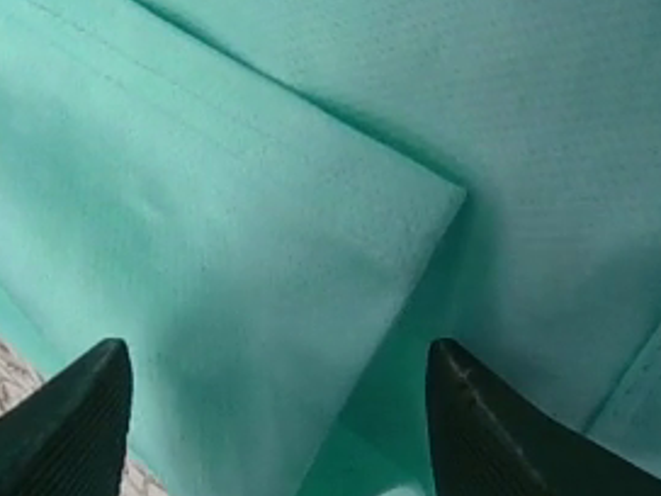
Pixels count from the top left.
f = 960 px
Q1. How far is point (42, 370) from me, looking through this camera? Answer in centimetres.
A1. 28.9 centimetres.

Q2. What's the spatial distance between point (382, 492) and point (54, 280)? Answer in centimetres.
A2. 7.3 centimetres.

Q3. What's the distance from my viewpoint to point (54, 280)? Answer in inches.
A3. 7.1 inches.

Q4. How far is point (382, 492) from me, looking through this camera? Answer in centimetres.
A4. 17.1 centimetres.

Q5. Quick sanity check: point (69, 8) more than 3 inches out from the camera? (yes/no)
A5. Yes.

